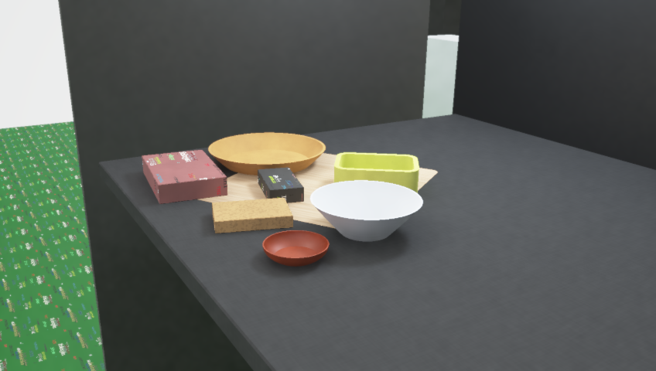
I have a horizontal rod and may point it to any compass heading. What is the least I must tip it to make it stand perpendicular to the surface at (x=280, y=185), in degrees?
89°.
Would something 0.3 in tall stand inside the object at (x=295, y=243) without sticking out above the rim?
Yes.
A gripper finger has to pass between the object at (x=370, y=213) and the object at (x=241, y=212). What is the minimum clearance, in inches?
1.5 in.
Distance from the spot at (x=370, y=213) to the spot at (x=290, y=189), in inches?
5.3 in.
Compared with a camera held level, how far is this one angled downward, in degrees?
19°.
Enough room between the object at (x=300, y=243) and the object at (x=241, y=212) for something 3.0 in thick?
No.
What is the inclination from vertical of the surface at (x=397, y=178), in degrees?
0°.
